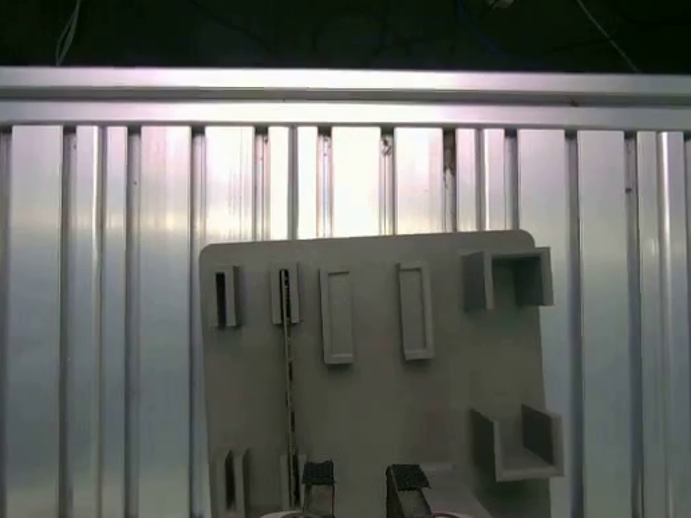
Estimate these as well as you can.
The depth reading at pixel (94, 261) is 322 mm.
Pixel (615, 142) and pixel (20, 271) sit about 385 mm from each other.
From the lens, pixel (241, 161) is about 333 mm away.
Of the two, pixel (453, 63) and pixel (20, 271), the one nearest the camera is pixel (20, 271).
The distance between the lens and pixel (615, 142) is 350 mm.
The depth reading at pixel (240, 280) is 318 mm.
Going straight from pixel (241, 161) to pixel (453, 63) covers 979 mm.
